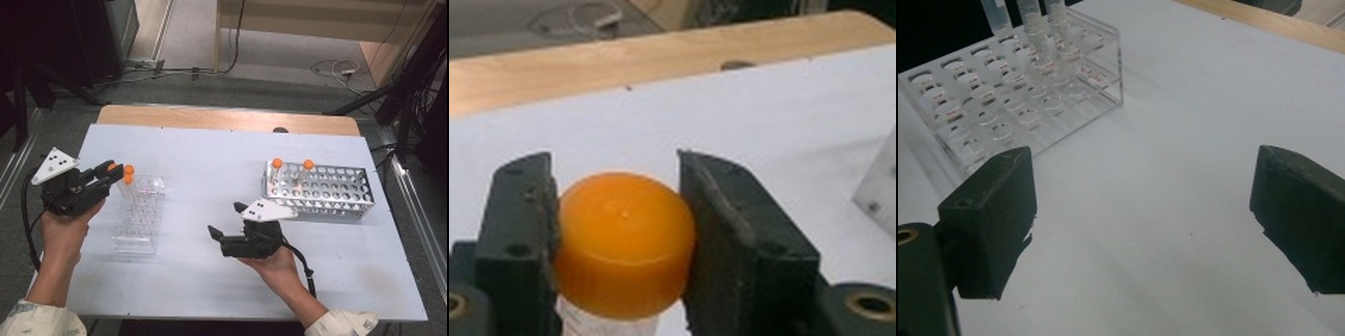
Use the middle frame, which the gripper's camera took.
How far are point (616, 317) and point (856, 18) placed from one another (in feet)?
2.387

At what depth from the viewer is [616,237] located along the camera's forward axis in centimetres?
9.8

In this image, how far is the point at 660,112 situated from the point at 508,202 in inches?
15.28

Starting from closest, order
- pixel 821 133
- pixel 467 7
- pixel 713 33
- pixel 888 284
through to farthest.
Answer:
pixel 888 284
pixel 821 133
pixel 713 33
pixel 467 7

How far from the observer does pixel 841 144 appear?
505 mm

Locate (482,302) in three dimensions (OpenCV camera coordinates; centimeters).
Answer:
(-2.2, 1.5, 7.0)

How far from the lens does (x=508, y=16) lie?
2.028 meters

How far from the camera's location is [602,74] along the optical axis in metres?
0.538

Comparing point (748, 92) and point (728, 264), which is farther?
point (748, 92)

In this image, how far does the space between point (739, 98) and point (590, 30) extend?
64.00 inches

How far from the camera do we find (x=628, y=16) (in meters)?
2.225

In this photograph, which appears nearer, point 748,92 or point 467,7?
point 748,92

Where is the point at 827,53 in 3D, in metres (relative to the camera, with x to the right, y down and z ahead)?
(0.148, -0.112, 0.675)

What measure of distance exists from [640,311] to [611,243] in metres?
0.012

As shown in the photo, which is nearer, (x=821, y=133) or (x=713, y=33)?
(x=821, y=133)

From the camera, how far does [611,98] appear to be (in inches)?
18.72

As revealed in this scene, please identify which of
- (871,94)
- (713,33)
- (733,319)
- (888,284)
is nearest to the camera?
(733,319)

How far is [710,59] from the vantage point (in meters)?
0.607

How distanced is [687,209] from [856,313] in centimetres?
4.0

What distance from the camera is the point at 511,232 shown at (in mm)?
82

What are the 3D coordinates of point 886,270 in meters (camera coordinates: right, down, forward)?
(0.123, 0.061, 0.402)

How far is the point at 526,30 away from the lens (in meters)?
1.972

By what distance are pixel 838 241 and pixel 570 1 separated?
76.94 inches
